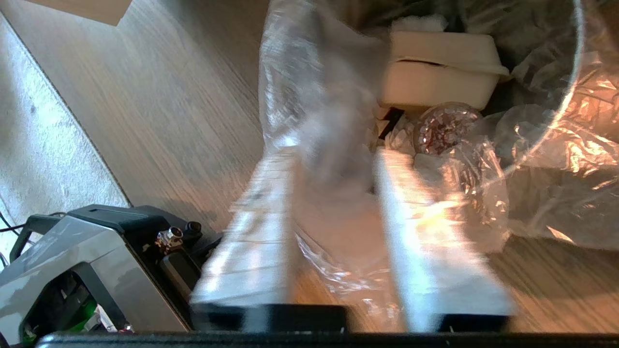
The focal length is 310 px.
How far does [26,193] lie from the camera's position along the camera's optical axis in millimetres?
930

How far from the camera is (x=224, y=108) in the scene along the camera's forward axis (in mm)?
638

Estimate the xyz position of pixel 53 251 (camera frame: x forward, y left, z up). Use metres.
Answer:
(0.500, 0.417, -0.124)

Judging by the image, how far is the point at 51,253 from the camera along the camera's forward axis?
1.642 ft

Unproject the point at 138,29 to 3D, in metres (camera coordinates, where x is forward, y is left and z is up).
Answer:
(0.694, 0.386, 0.327)

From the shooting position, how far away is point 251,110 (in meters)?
0.61

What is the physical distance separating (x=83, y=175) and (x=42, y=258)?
0.38 meters

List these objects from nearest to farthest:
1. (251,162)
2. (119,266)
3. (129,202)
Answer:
1. (119,266)
2. (251,162)
3. (129,202)

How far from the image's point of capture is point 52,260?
495 millimetres

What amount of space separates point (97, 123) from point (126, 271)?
52.1cm

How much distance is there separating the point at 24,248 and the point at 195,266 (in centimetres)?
40.3

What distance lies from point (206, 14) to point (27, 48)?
0.61m

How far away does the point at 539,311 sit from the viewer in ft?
1.51

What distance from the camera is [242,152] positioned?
63.6 centimetres

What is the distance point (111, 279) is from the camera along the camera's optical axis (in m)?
0.45

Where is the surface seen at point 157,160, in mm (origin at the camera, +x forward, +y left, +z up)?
(726, 357, 35)

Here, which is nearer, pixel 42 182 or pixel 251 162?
pixel 251 162

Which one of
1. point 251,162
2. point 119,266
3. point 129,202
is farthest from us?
point 129,202

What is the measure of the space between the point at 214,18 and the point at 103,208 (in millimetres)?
415

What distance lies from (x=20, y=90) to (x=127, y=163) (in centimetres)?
44.5

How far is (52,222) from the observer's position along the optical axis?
56.5 cm

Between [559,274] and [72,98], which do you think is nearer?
[559,274]

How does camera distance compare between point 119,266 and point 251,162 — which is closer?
point 119,266
